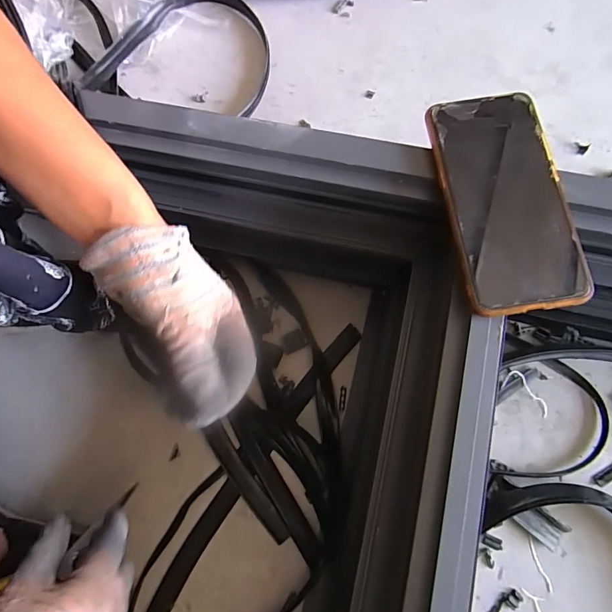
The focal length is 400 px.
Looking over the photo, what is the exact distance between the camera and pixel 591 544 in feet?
1.405

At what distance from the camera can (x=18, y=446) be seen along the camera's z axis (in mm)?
492

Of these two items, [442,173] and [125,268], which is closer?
[125,268]

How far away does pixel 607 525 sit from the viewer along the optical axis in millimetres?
429

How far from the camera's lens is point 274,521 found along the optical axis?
0.447m

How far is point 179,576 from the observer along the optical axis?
437 millimetres

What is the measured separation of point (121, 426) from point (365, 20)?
2.207 ft

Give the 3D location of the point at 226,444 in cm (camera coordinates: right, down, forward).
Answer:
(-9.2, 16.1, 46.5)

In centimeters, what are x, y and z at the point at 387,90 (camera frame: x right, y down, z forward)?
(11.7, -31.0, 57.7)

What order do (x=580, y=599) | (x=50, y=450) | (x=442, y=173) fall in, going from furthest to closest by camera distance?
(x=50, y=450) → (x=580, y=599) → (x=442, y=173)

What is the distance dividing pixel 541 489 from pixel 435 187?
1.127 feet

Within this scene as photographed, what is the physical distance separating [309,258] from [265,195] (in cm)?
10.0

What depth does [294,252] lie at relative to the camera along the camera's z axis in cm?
43.4

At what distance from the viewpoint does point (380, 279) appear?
1.397 ft

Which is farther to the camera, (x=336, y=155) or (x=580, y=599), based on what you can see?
(x=580, y=599)

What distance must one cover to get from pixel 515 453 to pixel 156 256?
0.438m

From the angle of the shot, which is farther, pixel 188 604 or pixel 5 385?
pixel 5 385

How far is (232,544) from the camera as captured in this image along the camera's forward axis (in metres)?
0.444

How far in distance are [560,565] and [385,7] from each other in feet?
2.547

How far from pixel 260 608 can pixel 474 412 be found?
0.344 meters

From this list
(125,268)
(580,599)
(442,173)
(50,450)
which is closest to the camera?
(125,268)

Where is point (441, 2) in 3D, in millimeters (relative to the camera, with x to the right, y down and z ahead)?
(211, -473, 626)

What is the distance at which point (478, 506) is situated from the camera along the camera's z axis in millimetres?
252
